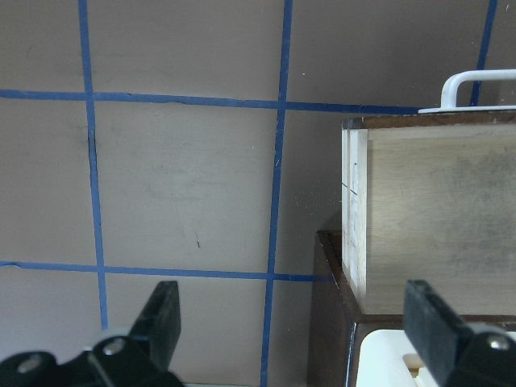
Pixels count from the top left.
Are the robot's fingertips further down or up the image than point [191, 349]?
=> Up.
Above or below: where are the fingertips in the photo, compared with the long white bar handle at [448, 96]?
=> Below.
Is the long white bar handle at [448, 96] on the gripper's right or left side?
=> Right.
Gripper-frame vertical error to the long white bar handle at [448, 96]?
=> Up by 0.085 meters.
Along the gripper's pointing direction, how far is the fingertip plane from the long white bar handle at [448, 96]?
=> Roughly 0.186 meters.
